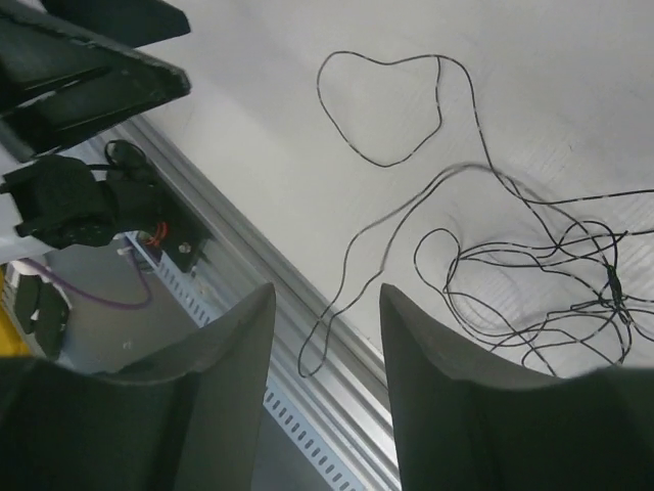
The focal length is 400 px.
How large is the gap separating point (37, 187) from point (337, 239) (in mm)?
289

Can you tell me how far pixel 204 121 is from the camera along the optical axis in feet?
1.451

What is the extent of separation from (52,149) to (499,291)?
0.302 metres

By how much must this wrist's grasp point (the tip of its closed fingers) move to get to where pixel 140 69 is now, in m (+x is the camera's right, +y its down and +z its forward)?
(-0.089, -0.103, 0.038)

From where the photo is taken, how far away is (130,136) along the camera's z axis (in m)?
0.514

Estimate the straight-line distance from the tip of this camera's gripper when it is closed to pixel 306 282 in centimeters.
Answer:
25.6

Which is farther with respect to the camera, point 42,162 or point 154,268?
point 154,268

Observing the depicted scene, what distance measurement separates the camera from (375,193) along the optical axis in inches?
13.72

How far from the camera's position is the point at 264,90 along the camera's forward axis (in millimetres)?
394

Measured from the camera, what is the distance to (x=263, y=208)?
0.419 metres

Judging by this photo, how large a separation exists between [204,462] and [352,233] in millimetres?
304

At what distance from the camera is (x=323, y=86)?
0.360 metres

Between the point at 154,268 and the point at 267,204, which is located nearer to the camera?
the point at 267,204

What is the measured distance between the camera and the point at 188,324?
20.49 inches

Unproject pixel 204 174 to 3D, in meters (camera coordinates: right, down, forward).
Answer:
(-0.143, -0.085, 0.456)

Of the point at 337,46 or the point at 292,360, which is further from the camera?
the point at 292,360

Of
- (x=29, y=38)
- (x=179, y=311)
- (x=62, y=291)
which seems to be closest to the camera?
(x=29, y=38)

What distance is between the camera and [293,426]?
442mm

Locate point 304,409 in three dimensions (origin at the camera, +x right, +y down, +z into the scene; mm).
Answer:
(-28, 175, 429)

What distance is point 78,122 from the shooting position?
191 mm

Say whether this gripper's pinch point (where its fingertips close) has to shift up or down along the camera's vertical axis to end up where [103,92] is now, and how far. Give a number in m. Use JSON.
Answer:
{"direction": "up", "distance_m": 0.092}

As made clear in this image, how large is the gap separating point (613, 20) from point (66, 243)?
1.605 feet

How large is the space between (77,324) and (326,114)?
0.605 metres

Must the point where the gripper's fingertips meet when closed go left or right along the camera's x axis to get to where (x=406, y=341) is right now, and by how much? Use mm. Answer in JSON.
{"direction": "right", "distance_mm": 20}

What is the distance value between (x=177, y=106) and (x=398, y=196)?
0.293m

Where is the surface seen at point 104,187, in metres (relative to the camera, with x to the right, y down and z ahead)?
(-0.251, -0.067, 0.439)

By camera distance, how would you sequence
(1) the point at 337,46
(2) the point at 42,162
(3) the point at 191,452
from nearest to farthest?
(3) the point at 191,452
(1) the point at 337,46
(2) the point at 42,162
